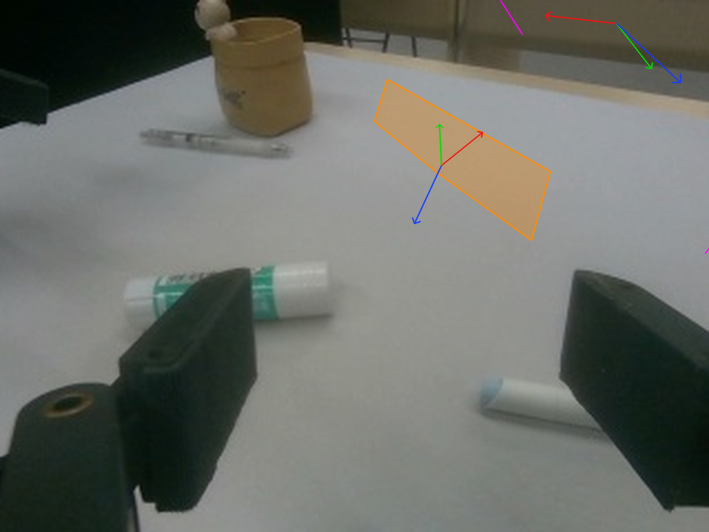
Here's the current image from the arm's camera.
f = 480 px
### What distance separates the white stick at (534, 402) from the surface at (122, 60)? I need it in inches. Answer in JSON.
{"result_in": 52.6}

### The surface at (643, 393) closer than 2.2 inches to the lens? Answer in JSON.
{"result": false}

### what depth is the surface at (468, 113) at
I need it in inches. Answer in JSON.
{"result_in": 16.7}

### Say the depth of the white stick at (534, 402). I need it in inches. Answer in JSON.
{"result_in": 7.1}

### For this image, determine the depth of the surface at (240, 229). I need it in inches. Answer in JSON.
{"result_in": 12.0}

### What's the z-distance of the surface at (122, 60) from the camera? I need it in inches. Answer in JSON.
{"result_in": 47.4}

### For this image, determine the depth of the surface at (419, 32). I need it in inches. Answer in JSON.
{"result_in": 71.4}

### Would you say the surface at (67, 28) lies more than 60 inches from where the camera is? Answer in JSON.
{"result": false}

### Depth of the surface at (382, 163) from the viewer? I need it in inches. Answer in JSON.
{"result_in": 14.2}

